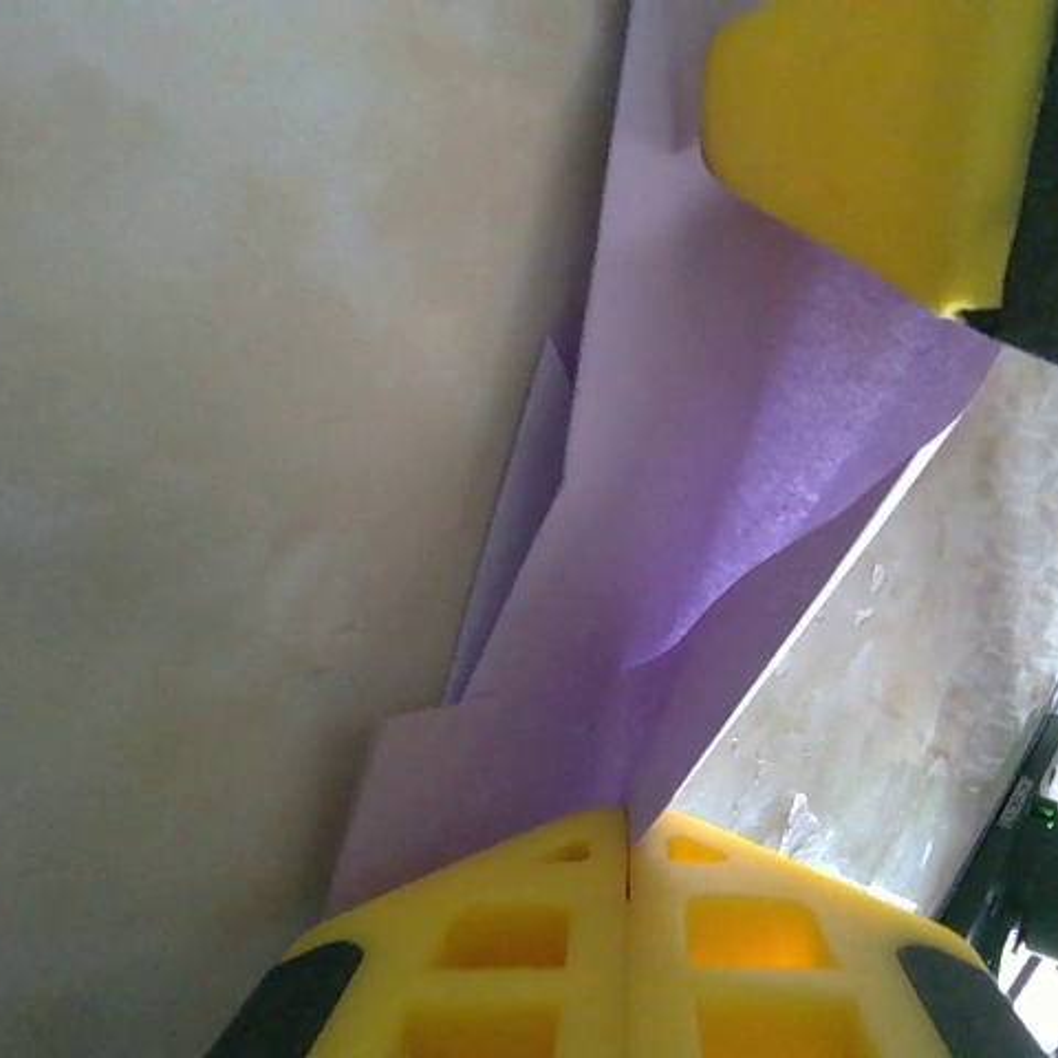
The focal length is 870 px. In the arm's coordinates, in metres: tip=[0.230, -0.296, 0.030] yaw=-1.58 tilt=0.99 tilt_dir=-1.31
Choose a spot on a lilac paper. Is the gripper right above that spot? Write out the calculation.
Lilac paper: pixel (759, 384)
Where the gripper would land: (554, 823)
Error right in the picture: about 0.032 m
Error up in the picture: about 0.048 m
Picture right, in the arm's axes = (cos(yaw), sin(yaw)) = (cos(-1.58), sin(-1.58)) = (-0.009, -1.000)
Picture up, in the arm's axes = (-sin(yaw), cos(yaw)) = (1.000, -0.009)
Move = error right * picture right + error up * picture up = 0.032 * (-0.009, -1.000) + 0.048 * (1.000, -0.009) = (0.048, -0.032) m
Goal = tip + move = (0.230, -0.296) + (0.048, -0.032) = (0.278, -0.328) m
Distance to move = sqrt(0.048^2 + (-0.032)^2) = 0.058 m
Lined up (within 0.02 m)? 0.058 >= 0.02, so no
